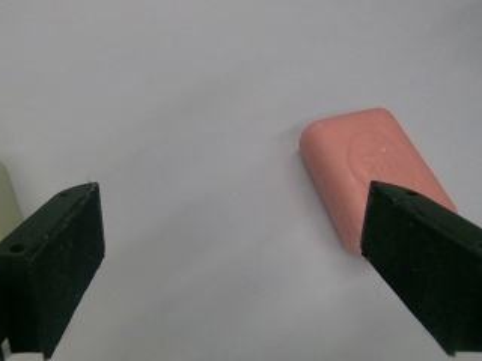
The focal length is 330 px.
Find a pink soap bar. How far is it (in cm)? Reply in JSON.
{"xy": [359, 151], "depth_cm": 17.4}
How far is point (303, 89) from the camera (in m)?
0.230
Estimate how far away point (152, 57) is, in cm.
25.1
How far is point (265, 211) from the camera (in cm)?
18.9
